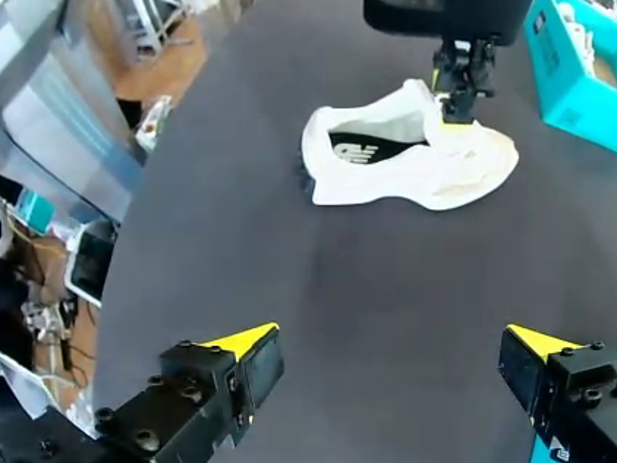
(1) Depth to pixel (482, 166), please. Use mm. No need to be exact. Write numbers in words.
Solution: three hundred twenty-six millimetres
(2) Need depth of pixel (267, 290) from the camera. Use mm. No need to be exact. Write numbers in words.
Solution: three hundred seventy-four millimetres
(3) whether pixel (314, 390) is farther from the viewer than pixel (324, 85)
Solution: no
